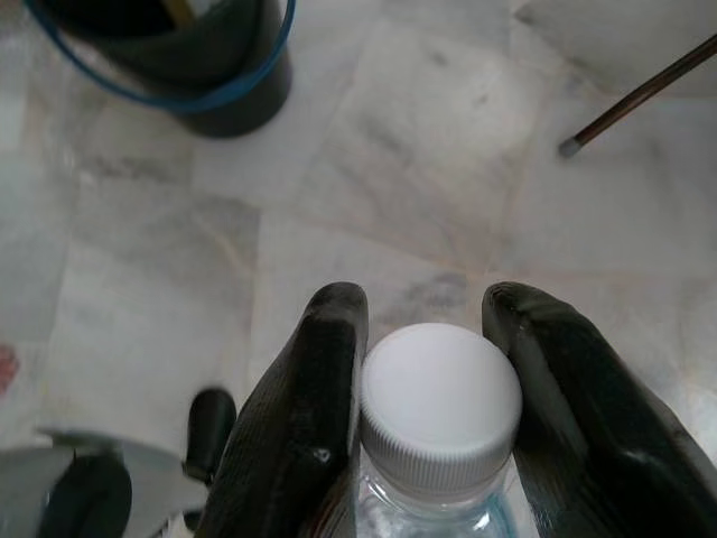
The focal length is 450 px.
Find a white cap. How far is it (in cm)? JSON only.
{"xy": [441, 400], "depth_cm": 7.3}
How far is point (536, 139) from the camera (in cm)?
73.4
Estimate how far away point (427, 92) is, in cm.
75.5
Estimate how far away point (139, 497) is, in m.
0.366
